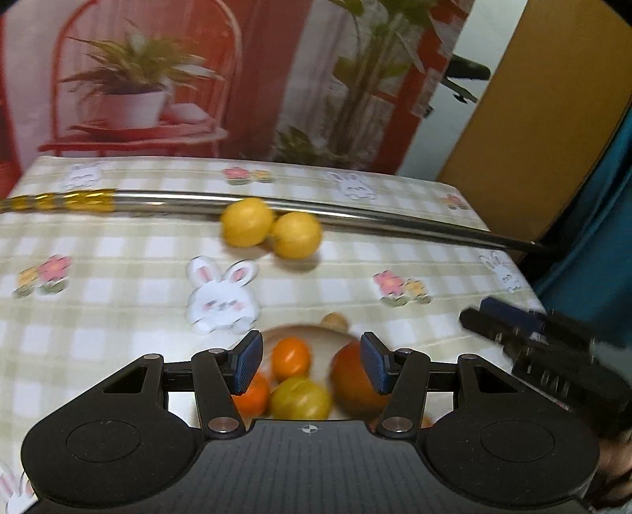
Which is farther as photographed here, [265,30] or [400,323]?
[265,30]

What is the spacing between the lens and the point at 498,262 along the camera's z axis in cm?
48.4

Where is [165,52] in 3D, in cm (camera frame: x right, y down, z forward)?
(-27.8, -41.3, 40.5)

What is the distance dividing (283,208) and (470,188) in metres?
0.52

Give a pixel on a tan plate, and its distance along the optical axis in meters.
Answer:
(300, 334), 0.265 meters

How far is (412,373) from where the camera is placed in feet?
0.28

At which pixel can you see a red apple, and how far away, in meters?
(350, 379), 0.220 meters

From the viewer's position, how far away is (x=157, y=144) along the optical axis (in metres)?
0.56

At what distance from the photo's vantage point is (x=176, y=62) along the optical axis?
0.43 metres

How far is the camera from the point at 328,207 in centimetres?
39.1

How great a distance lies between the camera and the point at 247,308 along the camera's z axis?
293 mm

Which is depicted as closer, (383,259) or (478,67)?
(383,259)

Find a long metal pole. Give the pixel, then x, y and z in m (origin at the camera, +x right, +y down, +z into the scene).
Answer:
(355, 215), at (0.062, -0.072, 0.402)

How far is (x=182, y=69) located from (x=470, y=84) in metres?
0.90

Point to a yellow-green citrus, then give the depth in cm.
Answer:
(300, 397), 19.8 cm

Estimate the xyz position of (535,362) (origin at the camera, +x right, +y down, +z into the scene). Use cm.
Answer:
(12.9, 5.4, 12.7)

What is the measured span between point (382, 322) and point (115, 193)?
363mm

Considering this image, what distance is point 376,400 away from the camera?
21.1 centimetres

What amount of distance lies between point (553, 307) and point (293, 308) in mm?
611

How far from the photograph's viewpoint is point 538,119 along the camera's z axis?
0.44 m

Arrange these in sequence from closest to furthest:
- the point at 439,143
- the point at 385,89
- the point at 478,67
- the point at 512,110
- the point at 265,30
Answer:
the point at 265,30, the point at 512,110, the point at 385,89, the point at 478,67, the point at 439,143
